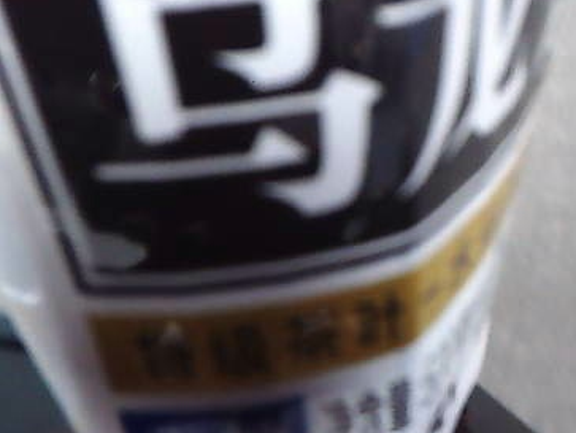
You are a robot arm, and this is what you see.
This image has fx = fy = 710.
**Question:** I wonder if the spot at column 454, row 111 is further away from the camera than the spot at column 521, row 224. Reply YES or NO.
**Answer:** NO

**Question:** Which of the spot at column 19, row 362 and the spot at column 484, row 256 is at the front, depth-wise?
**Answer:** The spot at column 484, row 256

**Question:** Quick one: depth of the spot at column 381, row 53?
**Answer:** Around 0.045 metres

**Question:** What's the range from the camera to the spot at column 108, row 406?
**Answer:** Around 0.061 metres

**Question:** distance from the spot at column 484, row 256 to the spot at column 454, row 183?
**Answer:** Around 0.014 metres

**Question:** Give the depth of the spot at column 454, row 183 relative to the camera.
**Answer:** Around 0.054 metres

